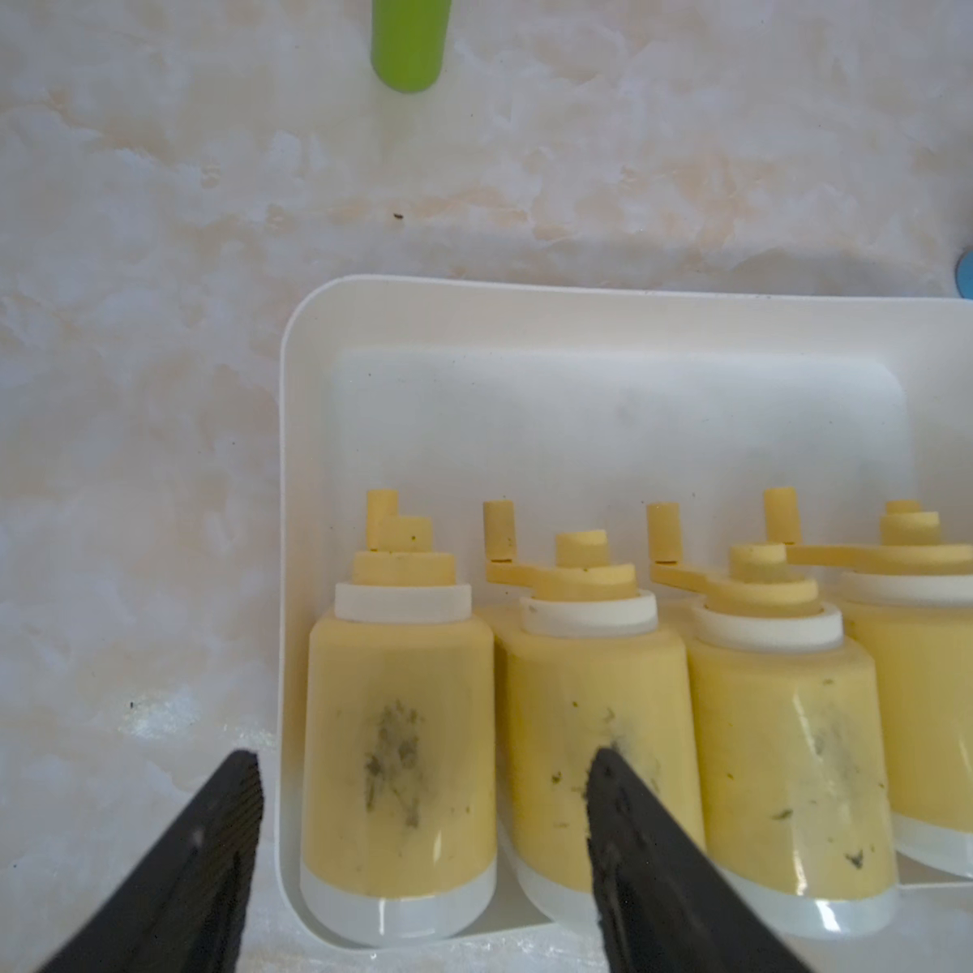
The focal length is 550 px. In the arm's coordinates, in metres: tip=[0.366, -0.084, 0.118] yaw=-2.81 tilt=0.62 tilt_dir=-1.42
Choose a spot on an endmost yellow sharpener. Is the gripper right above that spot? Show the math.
Endmost yellow sharpener: pixel (398, 725)
Going straight down, the gripper lands at: (415, 742)
Error right in the image: about -0.003 m
Error up in the image: about 0.003 m
Image right, in the arm's axes = (cos(yaw), sin(yaw)) = (cos(-2.81), sin(-2.81)) = (-0.946, -0.326)
Image up, in the arm's axes = (-sin(yaw), cos(yaw)) = (0.326, -0.946)
Move = error right * image right + error up * image up = -0.003 * (-0.946, -0.326) + 0.003 * (0.326, -0.946) = (0.004, -0.002) m
Goal = tip + move = (0.366, -0.084) + (0.004, -0.002) = (0.370, -0.086) m
Distance to move = sqrt(0.004^2 + (-0.002)^2) = 0.004 m
Lined up (within 0.02 m)? 0.004 < 0.02, so yes
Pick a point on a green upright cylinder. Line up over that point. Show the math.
Green upright cylinder: pixel (409, 43)
Going straight down, the gripper lands at: (415, 742)
Error right in the image: about 0.004 m
Error up in the image: about 0.215 m
Image right, in the arm's axes = (cos(yaw), sin(yaw)) = (cos(-2.81), sin(-2.81)) = (-0.946, -0.326)
Image up, in the arm's axes = (-sin(yaw), cos(yaw)) = (0.326, -0.946)
Move = error right * image right + error up * image up = 0.004 * (-0.946, -0.326) + 0.215 * (0.326, -0.946) = (0.066, -0.205) m
Goal = tip + move = (0.366, -0.084) + (0.066, -0.205) = (0.432, -0.289) m
Distance to move = sqrt(0.066^2 + (-0.205)^2) = 0.215 m
Lined up to begin with (within 0.02 m)? 0.215 >= 0.02, so no
